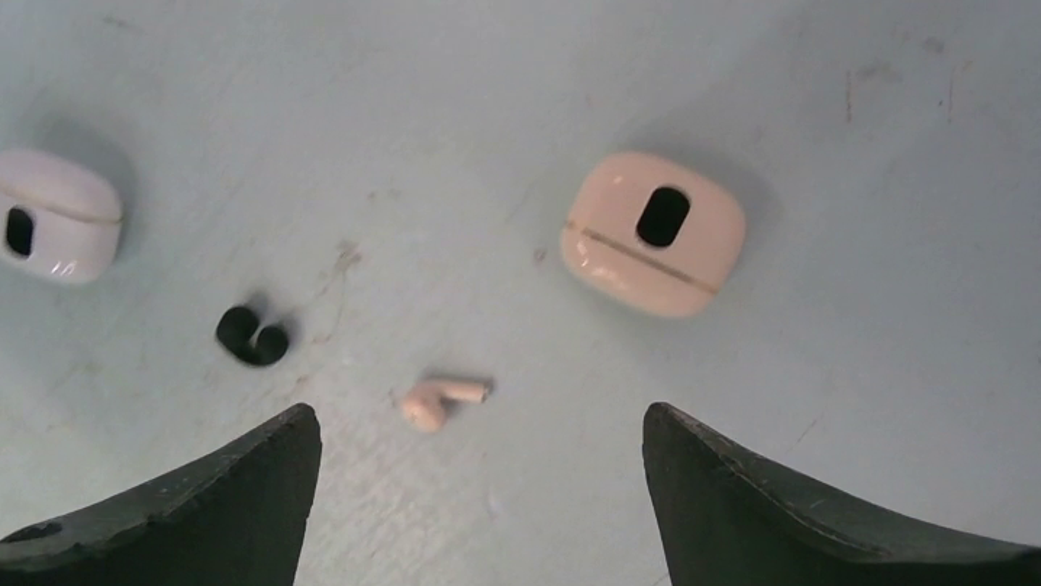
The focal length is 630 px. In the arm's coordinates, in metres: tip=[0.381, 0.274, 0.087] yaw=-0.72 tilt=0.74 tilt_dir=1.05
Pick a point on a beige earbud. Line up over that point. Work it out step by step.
Beige earbud: pixel (460, 390)
Going straight down, the gripper lands at: (520, 355)
Error right in the picture: about -0.022 m
Error up in the picture: about -0.013 m
Picture right, in the arm's axes = (cos(yaw), sin(yaw)) = (cos(-0.72), sin(-0.72)) = (0.752, -0.659)
Picture up, in the arm's axes = (-sin(yaw), cos(yaw)) = (0.659, 0.752)
Move = error right * picture right + error up * picture up = -0.022 * (0.752, -0.659) + (-0.013) * (0.659, 0.752) = (-0.025, 0.005) m
Target = tip + move = (0.381, 0.274) + (-0.025, 0.005) = (0.356, 0.279) m
Length of the move = sqrt((-0.025)^2 + 0.005^2) = 0.025 m
Lined up before the move (within 0.02 m)? 0.025 >= 0.02, so no
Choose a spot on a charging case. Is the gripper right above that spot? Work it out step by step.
Charging case: pixel (47, 202)
Going straight down, the gripper lands at: (520, 355)
Error right in the picture: about -0.169 m
Error up in the picture: about 0.058 m
Picture right, in the arm's axes = (cos(yaw), sin(yaw)) = (cos(-0.72), sin(-0.72)) = (0.752, -0.659)
Picture up, in the arm's axes = (-sin(yaw), cos(yaw)) = (0.659, 0.752)
Move = error right * picture right + error up * picture up = -0.169 * (0.752, -0.659) + 0.058 * (0.659, 0.752) = (-0.089, 0.155) m
Target = tip + move = (0.381, 0.274) + (-0.089, 0.155) = (0.292, 0.429) m
Length of the move = sqrt((-0.089)^2 + 0.155^2) = 0.179 m
Lined up (within 0.02 m)? 0.179 >= 0.02, so no
